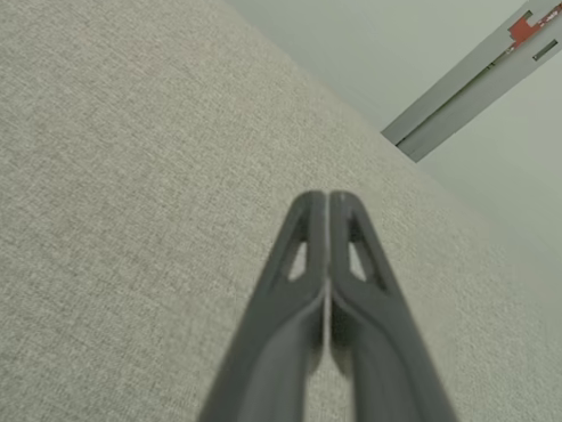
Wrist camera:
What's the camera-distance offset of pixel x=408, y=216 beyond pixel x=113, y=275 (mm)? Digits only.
182
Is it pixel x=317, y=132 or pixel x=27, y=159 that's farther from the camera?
pixel x=317, y=132
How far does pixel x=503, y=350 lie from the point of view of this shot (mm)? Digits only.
366
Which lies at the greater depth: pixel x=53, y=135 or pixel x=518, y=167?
pixel x=518, y=167
